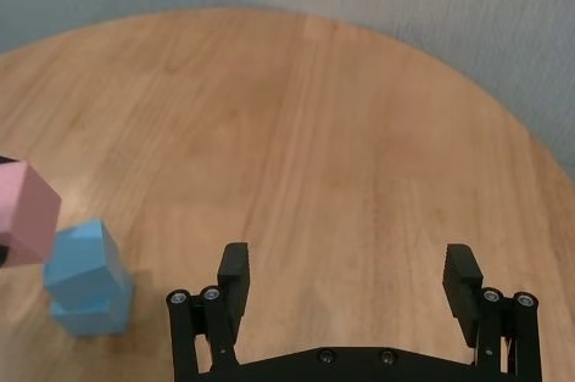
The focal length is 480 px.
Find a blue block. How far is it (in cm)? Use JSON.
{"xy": [84, 274], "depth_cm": 23.5}
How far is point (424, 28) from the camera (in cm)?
44.9
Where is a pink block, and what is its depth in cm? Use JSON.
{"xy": [3, 203], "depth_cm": 17.8}
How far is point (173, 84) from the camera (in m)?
0.422
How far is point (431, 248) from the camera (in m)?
0.300
